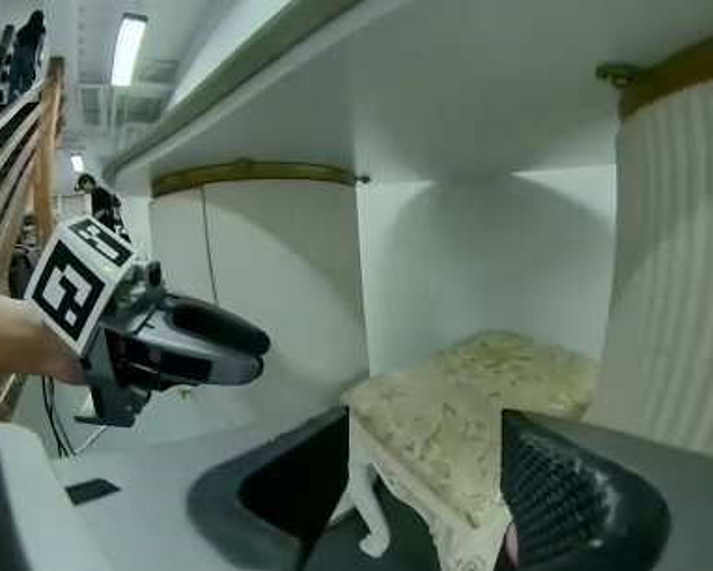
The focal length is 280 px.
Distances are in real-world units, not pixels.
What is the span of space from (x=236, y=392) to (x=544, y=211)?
24.59 inches

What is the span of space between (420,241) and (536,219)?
286 millimetres

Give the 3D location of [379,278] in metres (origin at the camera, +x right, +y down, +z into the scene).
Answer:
(0.066, -0.018, 0.811)

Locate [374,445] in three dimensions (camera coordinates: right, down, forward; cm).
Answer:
(1.5, 19.2, 32.0)

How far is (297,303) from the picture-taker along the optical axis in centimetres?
45.4

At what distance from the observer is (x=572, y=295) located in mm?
434

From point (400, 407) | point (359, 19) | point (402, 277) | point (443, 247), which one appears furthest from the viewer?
point (402, 277)

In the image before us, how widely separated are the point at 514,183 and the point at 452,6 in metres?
0.49

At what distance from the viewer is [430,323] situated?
711mm

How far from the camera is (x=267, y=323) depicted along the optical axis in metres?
0.44

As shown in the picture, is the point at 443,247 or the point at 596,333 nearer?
the point at 596,333

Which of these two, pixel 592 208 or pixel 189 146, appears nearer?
pixel 189 146

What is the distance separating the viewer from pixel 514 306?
1.740 feet

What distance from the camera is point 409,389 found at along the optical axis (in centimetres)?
35.6

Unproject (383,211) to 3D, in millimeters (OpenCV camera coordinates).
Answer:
(68, -198, 743)

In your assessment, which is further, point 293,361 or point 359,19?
point 293,361

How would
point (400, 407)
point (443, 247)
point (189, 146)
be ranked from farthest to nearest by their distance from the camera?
1. point (443, 247)
2. point (400, 407)
3. point (189, 146)

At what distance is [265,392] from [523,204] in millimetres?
575

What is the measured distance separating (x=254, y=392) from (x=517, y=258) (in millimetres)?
540

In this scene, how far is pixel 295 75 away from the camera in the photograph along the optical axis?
14.0cm

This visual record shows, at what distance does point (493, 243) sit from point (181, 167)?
0.55 m

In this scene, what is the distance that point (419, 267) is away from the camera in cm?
69.6

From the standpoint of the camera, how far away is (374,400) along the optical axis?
1.164 ft
